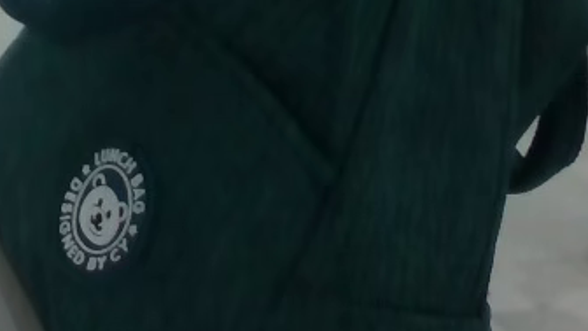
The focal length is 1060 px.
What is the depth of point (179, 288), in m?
0.295
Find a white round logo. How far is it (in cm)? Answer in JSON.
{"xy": [105, 198], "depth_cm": 32.2}
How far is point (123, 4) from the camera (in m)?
0.320
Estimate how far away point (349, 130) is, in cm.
27.0
